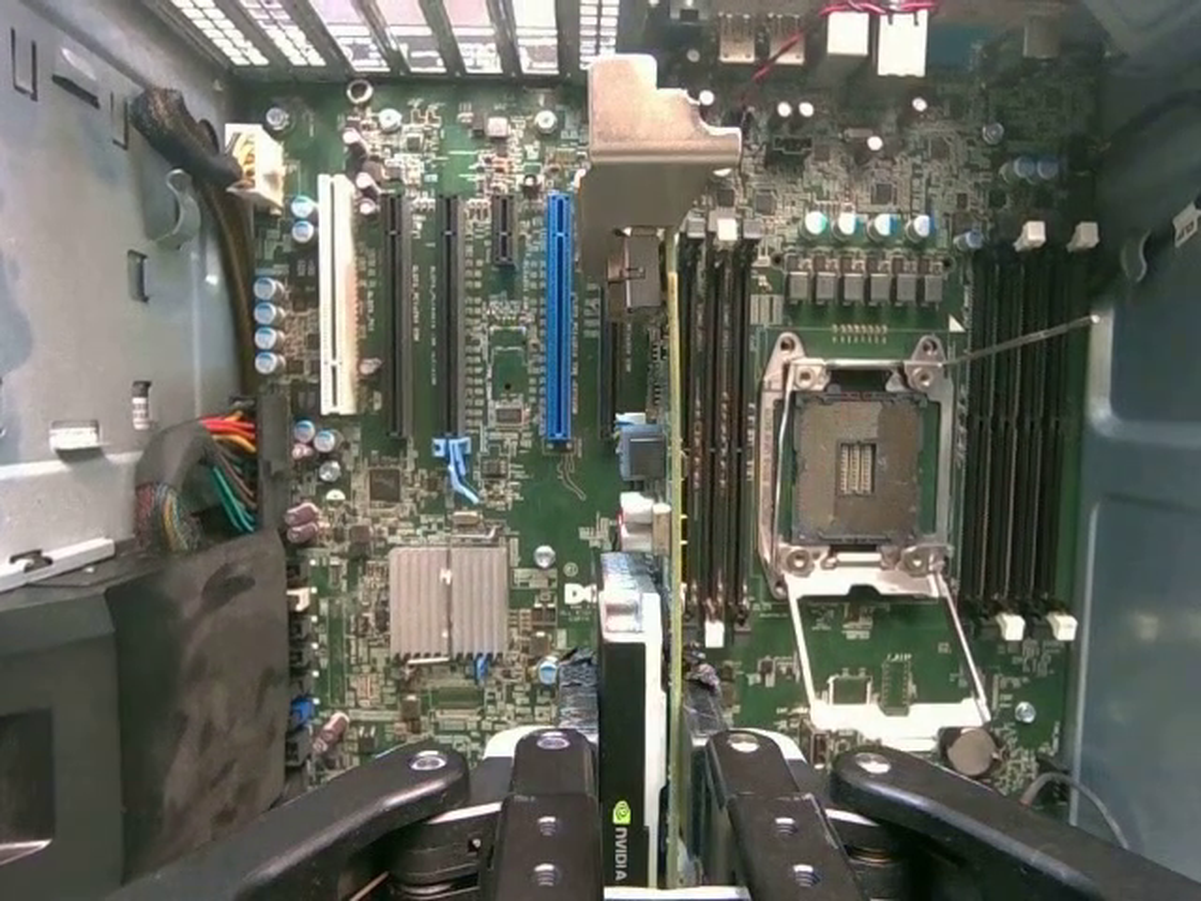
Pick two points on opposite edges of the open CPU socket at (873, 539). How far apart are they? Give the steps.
Physical size ≈ 7.5 cm
Opposite edges: (761, 551), (947, 532)
Size in the image = sqrt((947 - 761)^2 + (551 - 532)^2) = 187 px
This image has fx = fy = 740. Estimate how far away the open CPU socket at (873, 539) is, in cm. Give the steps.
Distance from the camera = focal length * physical size / size in the image = 740 * 7.5 / 187 = 29.7 cm
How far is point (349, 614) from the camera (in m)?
0.288
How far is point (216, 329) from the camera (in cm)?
26.4
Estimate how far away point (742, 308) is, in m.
0.281
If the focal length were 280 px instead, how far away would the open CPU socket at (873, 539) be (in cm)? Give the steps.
Distance from the camera = focal length * physical size / size in the image = 280 * 7.5 / 187 = 11.2 cm
